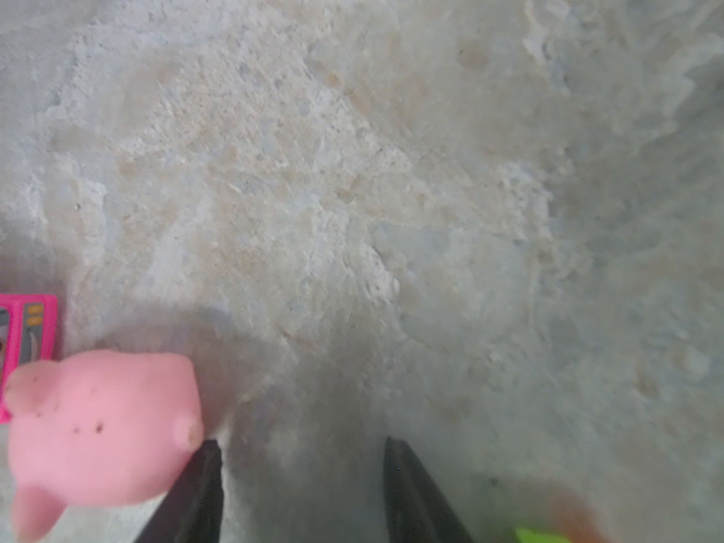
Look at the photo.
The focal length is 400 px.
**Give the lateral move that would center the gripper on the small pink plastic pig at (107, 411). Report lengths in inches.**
left: 1.5 in

